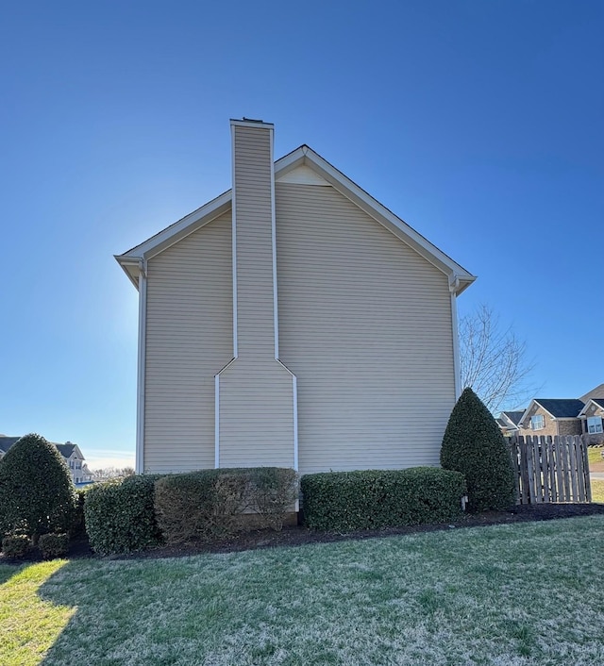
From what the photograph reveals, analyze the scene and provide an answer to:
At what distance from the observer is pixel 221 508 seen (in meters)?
7.49

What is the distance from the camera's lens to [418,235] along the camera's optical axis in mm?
10773

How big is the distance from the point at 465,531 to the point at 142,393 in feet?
20.7

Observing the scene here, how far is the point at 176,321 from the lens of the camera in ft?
31.9

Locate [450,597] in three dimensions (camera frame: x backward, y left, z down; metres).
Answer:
(-4.75, -1.50, 2.67)

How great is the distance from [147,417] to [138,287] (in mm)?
2979

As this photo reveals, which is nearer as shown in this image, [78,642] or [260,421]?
[78,642]

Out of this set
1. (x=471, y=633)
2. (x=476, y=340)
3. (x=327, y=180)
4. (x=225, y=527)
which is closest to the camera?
(x=471, y=633)

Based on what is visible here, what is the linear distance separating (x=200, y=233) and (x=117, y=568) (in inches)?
257

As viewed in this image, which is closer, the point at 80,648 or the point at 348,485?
the point at 80,648

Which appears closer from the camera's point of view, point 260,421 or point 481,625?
point 481,625

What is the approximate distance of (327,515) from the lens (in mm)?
8055

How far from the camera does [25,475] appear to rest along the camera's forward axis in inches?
317

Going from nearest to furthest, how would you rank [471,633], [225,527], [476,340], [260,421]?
[471,633] → [225,527] → [260,421] → [476,340]

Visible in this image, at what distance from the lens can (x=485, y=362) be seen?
16797 millimetres

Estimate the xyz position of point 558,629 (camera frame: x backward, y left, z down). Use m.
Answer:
(-4.01, -2.18, 2.52)

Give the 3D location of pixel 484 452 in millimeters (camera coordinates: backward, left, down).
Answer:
(-9117, -3534, 2310)

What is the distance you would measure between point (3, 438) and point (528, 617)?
40774 mm

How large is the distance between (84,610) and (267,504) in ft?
11.0

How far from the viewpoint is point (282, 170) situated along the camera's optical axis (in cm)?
1059

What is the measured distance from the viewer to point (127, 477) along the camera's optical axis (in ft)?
26.3

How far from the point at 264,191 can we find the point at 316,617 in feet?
26.5

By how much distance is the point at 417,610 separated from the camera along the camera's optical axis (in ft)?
14.7
